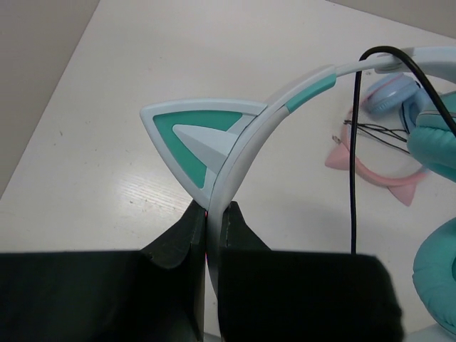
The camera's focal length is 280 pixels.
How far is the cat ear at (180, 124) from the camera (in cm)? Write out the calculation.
Real span ≈ 3.8 cm
Endpoints: (148, 106), (229, 152)
Span in the image = √((229 − 148)² + (152 − 106)²) = 93 px
Distance from the camera = focal length × real span / span in the image = 280 × 3.8 / 93 = 11.4 cm
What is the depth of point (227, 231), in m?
0.10
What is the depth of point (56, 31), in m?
0.49
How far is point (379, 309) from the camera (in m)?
0.03
